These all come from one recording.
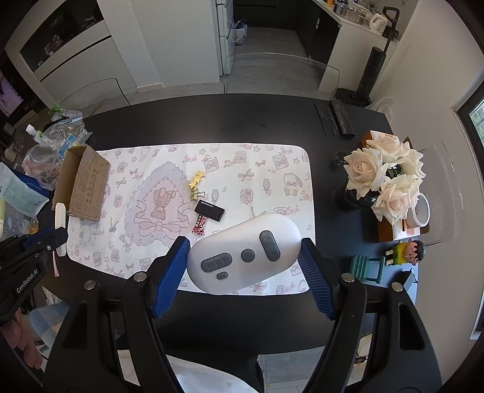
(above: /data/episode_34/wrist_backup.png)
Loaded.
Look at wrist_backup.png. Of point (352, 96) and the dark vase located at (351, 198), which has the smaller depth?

the dark vase located at (351, 198)

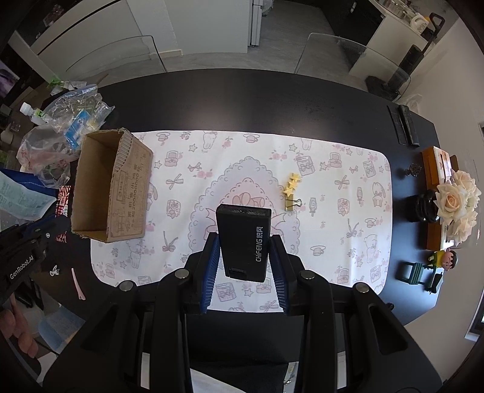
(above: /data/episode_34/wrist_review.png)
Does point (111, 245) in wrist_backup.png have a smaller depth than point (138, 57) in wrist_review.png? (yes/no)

yes

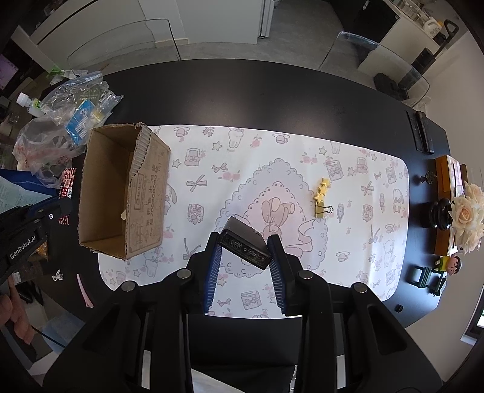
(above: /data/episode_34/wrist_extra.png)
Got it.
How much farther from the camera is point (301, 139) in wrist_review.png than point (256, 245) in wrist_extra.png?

28.3cm

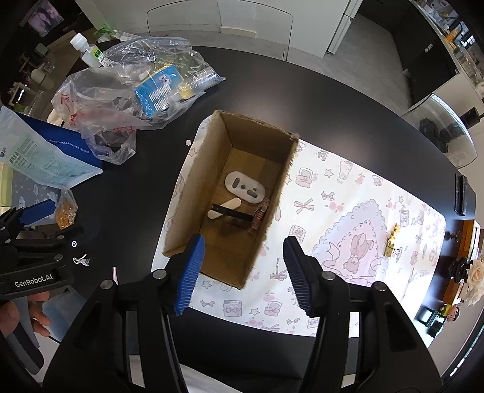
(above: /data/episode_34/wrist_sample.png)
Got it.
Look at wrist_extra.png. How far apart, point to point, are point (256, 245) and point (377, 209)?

39.4cm

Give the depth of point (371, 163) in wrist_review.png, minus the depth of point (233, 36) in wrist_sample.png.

-81.0cm

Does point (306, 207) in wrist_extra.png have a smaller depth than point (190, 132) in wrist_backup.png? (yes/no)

yes

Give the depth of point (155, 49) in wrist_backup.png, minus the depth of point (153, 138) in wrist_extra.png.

86.4cm

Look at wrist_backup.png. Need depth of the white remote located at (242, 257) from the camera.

10.5cm

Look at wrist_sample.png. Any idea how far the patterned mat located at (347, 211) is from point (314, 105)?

24.0cm

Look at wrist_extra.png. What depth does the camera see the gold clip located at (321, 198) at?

34.6cm

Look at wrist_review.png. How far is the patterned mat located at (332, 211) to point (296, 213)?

8.9cm

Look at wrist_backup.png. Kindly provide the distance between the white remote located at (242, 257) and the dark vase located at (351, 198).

38.8cm

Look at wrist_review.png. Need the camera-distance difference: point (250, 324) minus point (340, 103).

-8.4cm

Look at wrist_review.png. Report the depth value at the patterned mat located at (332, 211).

38.0cm

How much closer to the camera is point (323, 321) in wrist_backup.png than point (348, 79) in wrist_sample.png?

78.4cm

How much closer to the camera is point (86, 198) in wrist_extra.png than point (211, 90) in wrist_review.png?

19.5cm

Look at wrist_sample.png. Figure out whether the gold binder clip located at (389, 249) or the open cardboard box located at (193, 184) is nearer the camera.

the open cardboard box

